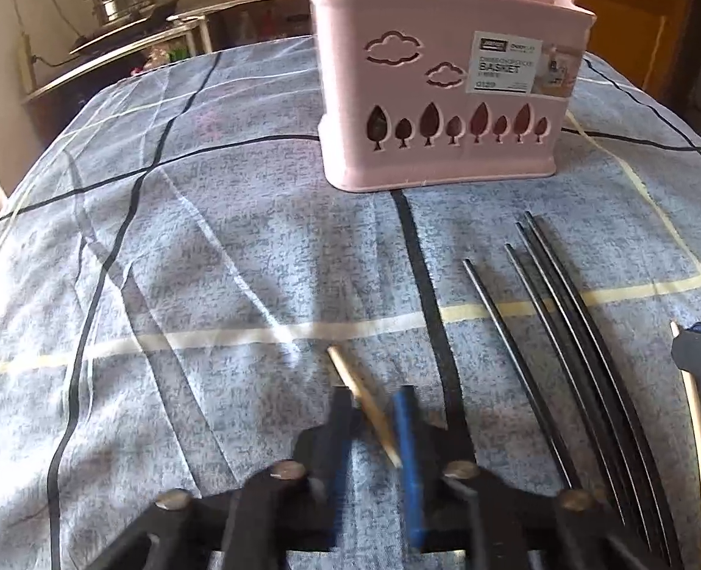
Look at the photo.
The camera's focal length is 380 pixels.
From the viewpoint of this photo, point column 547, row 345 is 0.13 meters away.
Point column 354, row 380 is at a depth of 0.13 meters.
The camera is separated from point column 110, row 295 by 0.16 meters.
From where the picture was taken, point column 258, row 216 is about 0.19 meters away.
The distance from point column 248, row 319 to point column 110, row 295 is 0.08 meters.
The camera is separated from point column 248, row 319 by 0.15 meters.
